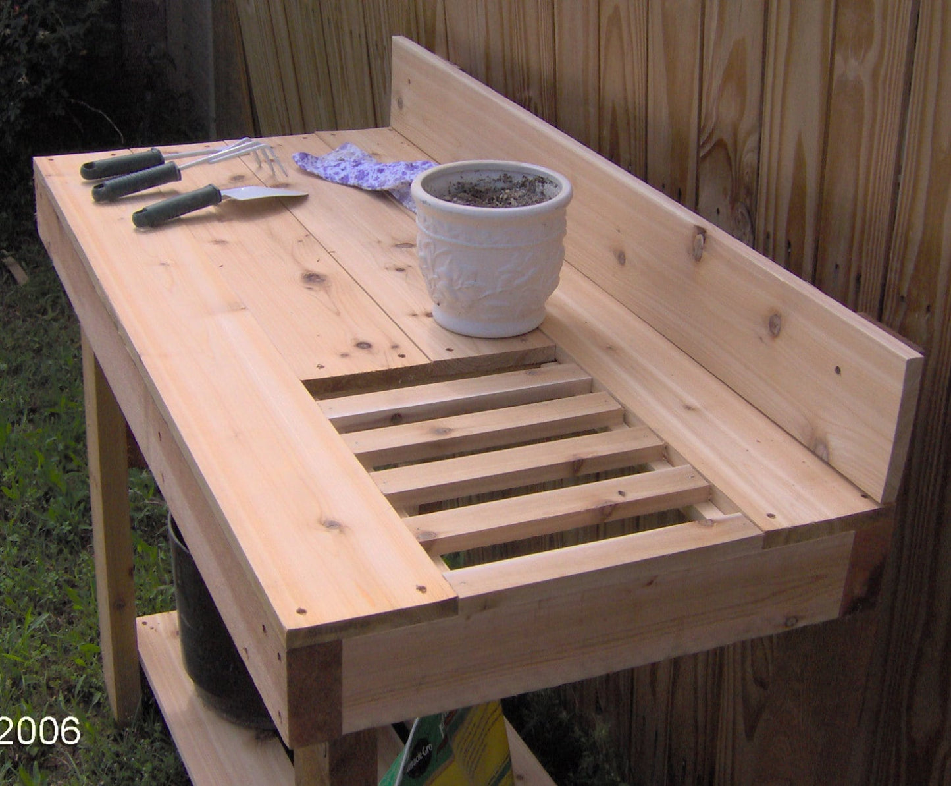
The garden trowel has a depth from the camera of 2.53 m.
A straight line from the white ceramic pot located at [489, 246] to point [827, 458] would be 0.48 m long.
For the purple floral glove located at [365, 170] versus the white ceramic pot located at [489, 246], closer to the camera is the white ceramic pot.
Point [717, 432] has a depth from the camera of 2.03 m.
